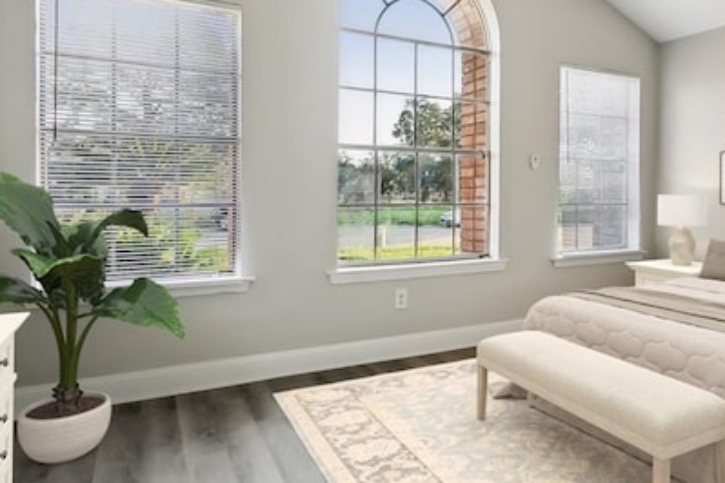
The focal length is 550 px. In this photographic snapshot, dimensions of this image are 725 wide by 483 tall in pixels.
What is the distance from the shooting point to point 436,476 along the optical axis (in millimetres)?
2454

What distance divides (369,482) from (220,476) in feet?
2.15

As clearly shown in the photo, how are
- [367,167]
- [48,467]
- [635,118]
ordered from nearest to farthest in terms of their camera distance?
[48,467], [367,167], [635,118]

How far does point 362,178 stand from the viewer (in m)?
4.09

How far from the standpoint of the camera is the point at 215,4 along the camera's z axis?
11.5ft

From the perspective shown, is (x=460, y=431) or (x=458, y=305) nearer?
(x=460, y=431)

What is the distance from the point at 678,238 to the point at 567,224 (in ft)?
3.08

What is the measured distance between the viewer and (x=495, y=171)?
4405 mm

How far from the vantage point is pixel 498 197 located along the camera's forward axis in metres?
4.40

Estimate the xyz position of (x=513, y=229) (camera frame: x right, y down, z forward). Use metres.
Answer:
(1.26, -0.10, 4.46)

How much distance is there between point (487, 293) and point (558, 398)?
211 cm

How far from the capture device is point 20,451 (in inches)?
118

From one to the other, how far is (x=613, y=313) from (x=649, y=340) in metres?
0.34

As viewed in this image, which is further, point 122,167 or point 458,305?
point 458,305

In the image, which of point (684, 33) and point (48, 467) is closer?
point (48, 467)

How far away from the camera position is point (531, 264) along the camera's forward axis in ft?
15.0

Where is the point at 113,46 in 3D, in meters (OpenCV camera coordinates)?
(-1.41, -1.14, 3.39)

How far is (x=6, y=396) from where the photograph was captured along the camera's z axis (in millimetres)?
2037

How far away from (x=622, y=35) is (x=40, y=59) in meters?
4.52

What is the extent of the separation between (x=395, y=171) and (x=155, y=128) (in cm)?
164

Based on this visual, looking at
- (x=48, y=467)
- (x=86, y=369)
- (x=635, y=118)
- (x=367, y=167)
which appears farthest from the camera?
(x=635, y=118)

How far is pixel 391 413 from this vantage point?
3.15 meters

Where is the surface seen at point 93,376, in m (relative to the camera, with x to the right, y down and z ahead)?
(-1.48, 0.75, 3.47)
